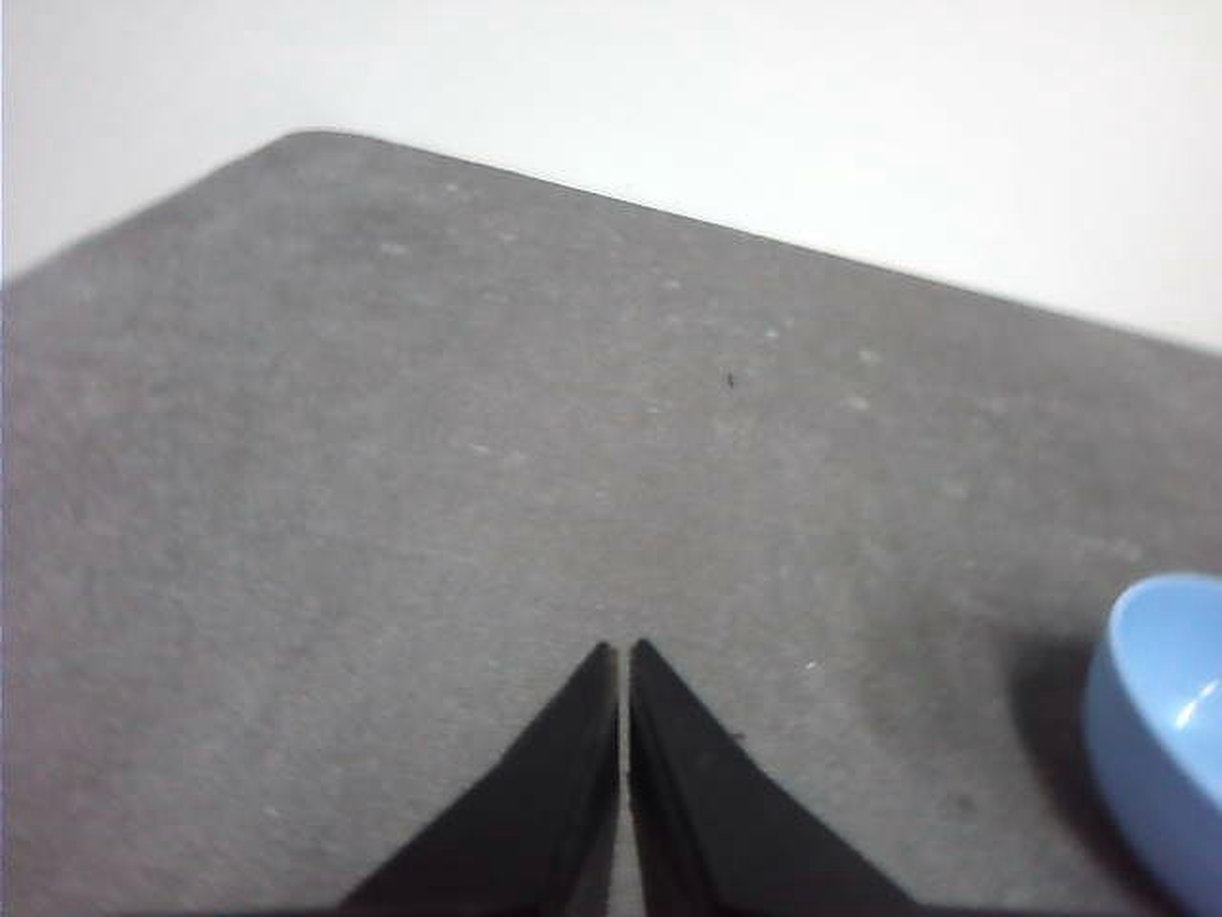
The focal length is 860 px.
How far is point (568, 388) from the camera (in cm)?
42.9
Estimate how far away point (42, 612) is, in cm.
24.9
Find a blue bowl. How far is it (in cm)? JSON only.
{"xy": [1156, 669], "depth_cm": 30.4}
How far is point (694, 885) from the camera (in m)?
0.074
